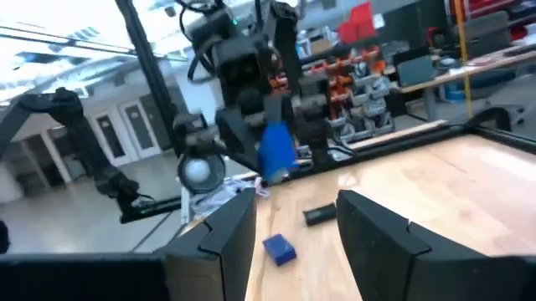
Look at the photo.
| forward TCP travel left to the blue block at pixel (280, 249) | 0.244 m |
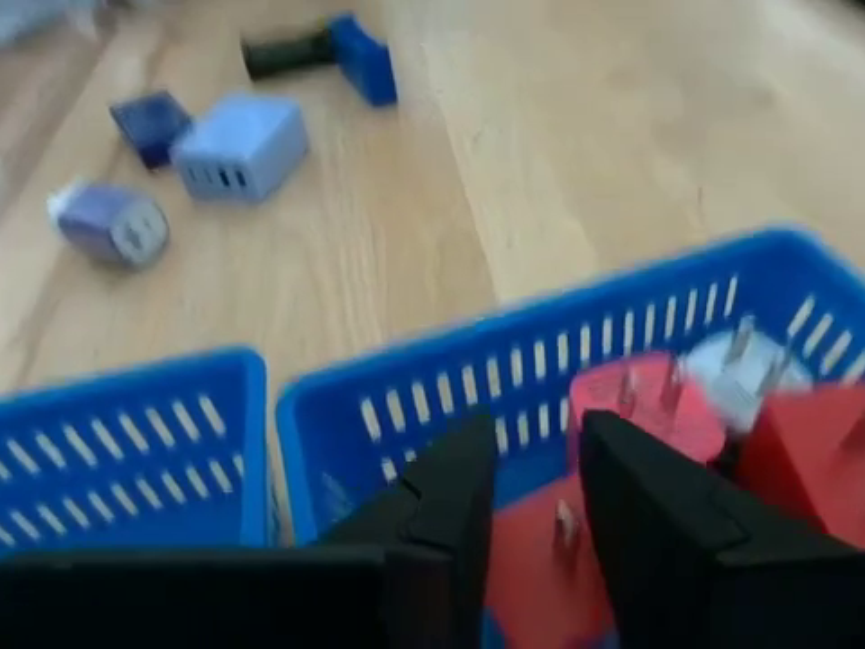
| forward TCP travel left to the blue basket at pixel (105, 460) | 0.047 m |
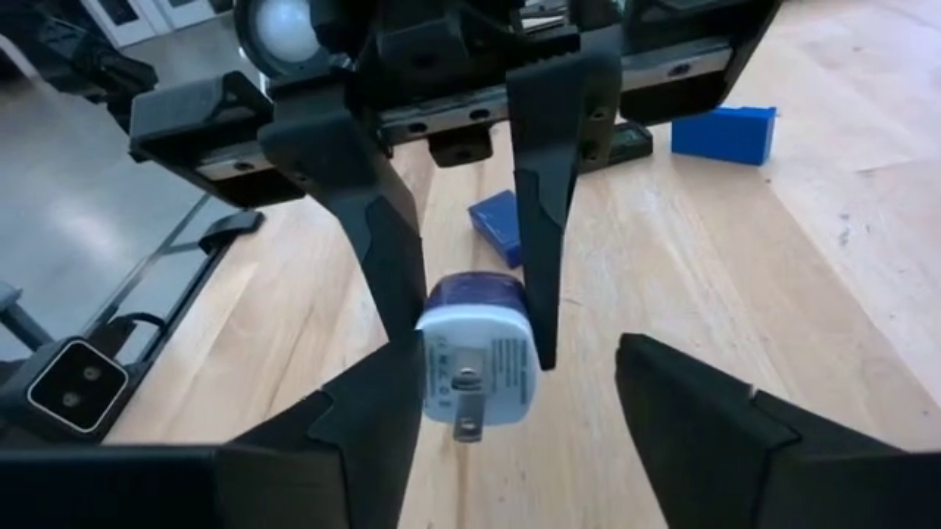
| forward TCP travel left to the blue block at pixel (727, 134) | 0.231 m |
